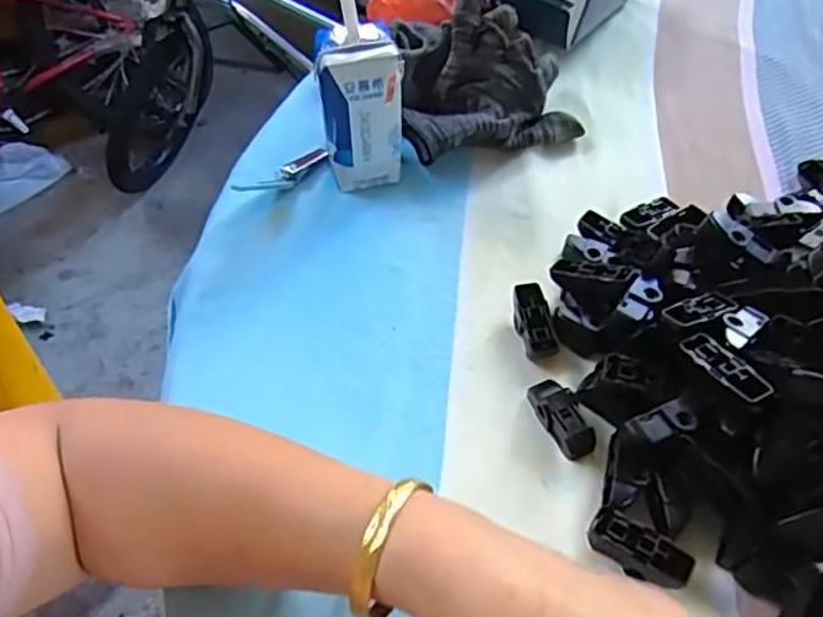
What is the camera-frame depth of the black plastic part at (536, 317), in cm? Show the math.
Opposite edges: (523, 283), (544, 360)
Physical size across the view ~ 4.6 cm
Size in the image = sqrt((544 - 523)**2 + (360 - 283)**2) = 80 px
Focal length ~ 710 px
Depth = focal length * physical size / size in the image = 710 * 4.6 / 80 = 40.8 cm
